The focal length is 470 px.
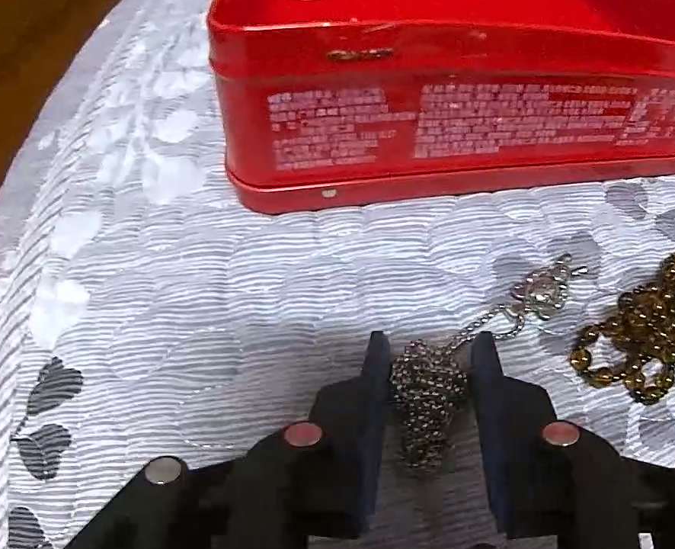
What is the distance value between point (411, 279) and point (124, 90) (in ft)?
0.553

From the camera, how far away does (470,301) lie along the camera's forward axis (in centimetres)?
13.8

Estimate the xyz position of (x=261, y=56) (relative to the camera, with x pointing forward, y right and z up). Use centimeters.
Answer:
(10.9, -2.1, 5.4)

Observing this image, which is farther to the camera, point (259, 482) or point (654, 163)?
point (654, 163)

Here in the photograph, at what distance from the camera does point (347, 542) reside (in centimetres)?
10.1

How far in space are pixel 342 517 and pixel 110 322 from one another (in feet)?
0.325

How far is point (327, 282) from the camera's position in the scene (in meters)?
0.143

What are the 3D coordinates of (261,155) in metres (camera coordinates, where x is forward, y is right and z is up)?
(0.136, -0.023, 0.035)

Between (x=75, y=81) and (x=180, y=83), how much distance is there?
71mm

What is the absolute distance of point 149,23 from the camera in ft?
0.800

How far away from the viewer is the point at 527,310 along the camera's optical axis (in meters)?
0.135

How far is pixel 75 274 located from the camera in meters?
0.144

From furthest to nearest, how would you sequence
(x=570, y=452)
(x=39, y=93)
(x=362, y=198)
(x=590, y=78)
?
(x=39, y=93) → (x=362, y=198) → (x=590, y=78) → (x=570, y=452)

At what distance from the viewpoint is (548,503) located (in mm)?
64

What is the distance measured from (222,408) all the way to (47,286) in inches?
3.10

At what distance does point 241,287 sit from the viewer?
0.142 metres

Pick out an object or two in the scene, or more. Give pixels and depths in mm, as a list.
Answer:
- open red tin box (492,133): 139 mm

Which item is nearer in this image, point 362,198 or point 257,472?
point 257,472
